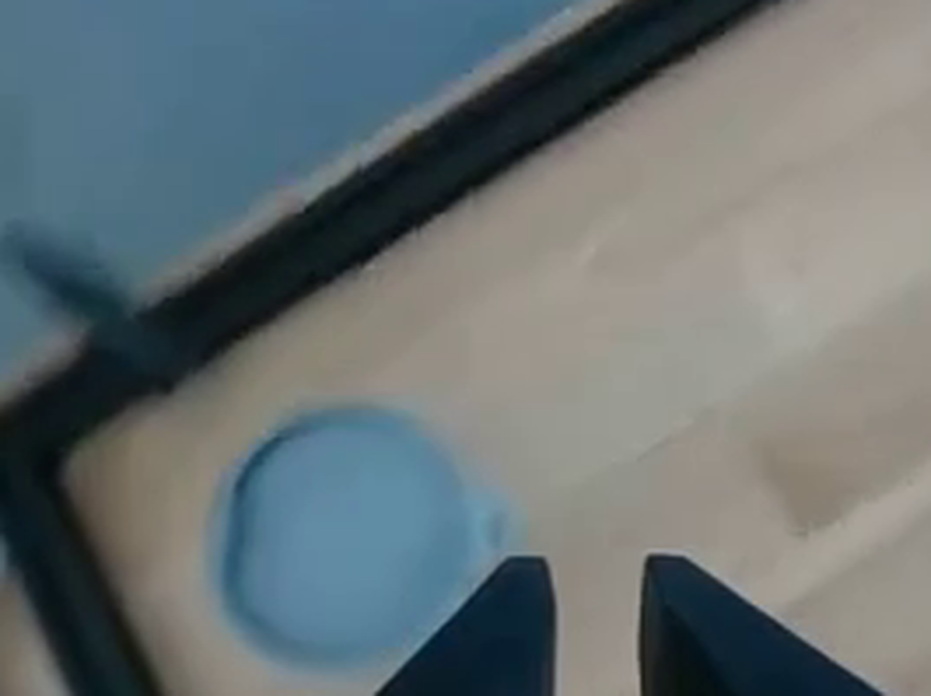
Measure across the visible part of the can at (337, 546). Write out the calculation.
Actual size ≈ 6.2 cm
Edge pixels: (246, 638), (439, 445)
Apparent size = √((439 − 246)² + (638 − 445)²) = 273 px
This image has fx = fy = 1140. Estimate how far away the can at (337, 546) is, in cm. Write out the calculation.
Depth = focal length × actual size ÷ apparent size = 1140 × 6.2 ÷ 273 = 25.9 cm
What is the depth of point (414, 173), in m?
0.350
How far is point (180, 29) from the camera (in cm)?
136.4
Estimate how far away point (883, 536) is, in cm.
31.9
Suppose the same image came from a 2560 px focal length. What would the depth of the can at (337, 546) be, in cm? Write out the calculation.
Depth = focal length × actual size ÷ apparent size = 2560 × 6.2 ÷ 273 = 58.1 cm
